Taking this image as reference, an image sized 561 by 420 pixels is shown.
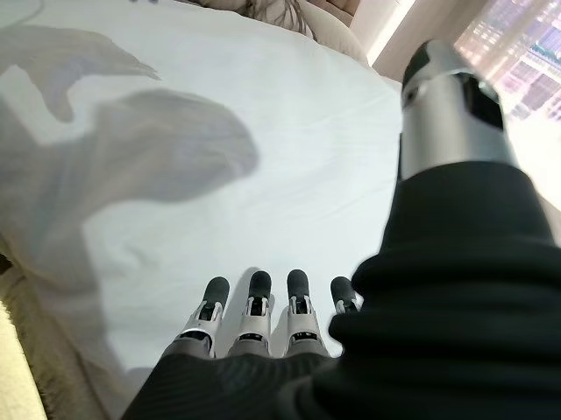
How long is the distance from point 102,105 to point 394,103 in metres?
0.516

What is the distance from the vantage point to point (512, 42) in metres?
2.275

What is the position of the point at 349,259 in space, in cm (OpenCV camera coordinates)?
(6.5, 4.3, 25.3)

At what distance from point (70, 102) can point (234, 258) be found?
224 millimetres

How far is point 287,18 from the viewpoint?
3.716 feet

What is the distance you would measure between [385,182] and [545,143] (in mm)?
3209

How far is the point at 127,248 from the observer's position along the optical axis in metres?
0.210

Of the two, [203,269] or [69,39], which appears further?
[69,39]

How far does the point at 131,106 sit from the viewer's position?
0.952ft

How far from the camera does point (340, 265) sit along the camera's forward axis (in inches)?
9.73

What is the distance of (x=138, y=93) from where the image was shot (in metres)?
0.304

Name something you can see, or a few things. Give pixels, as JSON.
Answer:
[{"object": "duvet", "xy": [264, 131]}]

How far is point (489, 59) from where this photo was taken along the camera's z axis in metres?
2.397

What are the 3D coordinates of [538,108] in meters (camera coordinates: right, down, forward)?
(2.338, -0.949, 2.437)

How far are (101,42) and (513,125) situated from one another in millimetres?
3392

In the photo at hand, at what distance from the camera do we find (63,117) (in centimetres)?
25.2
